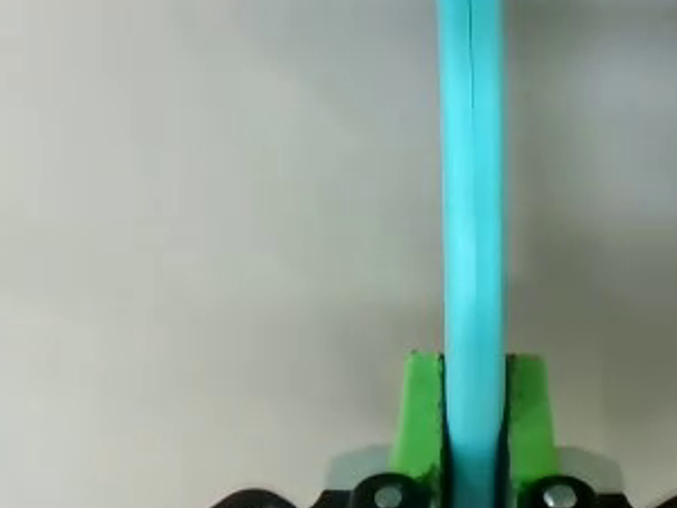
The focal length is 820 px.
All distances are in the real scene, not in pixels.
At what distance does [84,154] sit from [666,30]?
0.573ft

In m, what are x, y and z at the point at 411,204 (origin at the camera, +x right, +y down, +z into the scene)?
(0.019, -0.013, 0.213)

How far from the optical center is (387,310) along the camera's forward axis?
22.4 cm

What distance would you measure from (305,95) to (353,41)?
0.065ft

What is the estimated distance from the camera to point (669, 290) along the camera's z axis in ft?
0.638

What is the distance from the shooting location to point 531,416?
127 millimetres

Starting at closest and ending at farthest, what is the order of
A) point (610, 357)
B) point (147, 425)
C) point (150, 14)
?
1. point (610, 357)
2. point (150, 14)
3. point (147, 425)

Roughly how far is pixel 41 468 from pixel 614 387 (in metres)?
0.212

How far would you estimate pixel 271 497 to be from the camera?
11.0 cm

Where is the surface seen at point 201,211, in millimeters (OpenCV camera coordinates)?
(-40, -12, 237)

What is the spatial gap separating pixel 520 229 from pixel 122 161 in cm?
12.1

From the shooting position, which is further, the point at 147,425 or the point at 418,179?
the point at 147,425

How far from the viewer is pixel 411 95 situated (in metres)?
0.205

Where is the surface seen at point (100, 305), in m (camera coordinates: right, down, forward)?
(-0.078, 0.018, 0.260)

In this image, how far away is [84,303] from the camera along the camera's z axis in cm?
26.3

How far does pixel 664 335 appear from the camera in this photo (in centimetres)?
19.8

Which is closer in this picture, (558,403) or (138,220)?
(558,403)

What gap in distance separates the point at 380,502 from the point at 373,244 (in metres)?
0.119

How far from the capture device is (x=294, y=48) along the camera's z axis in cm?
21.3

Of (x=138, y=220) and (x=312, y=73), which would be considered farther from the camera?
(x=138, y=220)

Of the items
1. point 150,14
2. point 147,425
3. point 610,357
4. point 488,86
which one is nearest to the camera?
point 488,86

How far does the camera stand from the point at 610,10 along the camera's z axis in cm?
18.2

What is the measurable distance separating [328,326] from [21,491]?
0.534 ft
